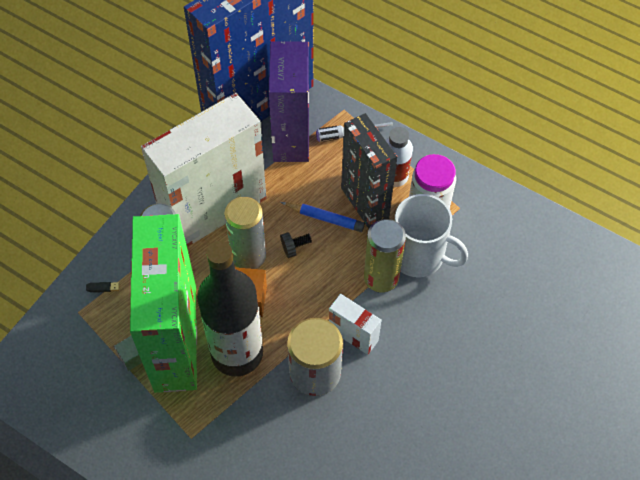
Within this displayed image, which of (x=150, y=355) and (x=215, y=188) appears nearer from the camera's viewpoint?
(x=150, y=355)

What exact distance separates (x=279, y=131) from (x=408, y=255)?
0.280 m

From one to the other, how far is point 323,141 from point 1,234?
38.65 inches

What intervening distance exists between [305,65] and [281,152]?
166 mm

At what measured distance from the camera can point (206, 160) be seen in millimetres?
1353

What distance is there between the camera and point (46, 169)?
231.8 centimetres

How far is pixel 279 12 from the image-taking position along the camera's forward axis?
4.711 feet

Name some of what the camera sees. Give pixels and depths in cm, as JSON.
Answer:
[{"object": "cube", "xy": [128, 353], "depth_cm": 137.9}, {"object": "mug", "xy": [426, 226], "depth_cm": 149.3}]

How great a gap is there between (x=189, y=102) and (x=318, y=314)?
1117mm

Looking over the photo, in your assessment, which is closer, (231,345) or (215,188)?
(231,345)

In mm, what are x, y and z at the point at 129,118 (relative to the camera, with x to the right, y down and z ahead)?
(-465, -297, 2392)

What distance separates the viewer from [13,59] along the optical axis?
2.481 meters

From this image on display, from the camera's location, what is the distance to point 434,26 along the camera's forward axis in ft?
8.337

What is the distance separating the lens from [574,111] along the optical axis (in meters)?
2.409

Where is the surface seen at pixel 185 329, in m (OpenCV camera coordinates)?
(-0.176, 0.117, 1.279)

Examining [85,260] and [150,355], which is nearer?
[150,355]

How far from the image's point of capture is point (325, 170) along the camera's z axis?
1570 millimetres

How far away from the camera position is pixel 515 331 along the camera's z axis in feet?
4.707
